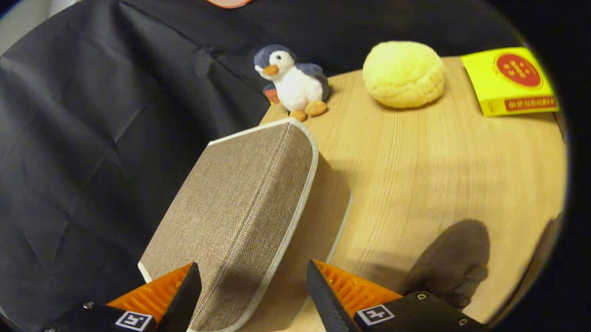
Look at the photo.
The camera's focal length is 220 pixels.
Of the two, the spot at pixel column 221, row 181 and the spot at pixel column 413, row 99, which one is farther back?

the spot at pixel column 413, row 99

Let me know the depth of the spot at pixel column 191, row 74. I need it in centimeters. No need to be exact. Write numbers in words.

seventy-five centimetres

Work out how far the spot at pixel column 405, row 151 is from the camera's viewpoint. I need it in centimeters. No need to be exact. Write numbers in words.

thirty-three centimetres

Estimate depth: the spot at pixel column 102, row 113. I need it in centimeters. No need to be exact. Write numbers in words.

fifty-three centimetres

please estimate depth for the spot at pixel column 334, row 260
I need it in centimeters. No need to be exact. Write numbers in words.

twenty-nine centimetres

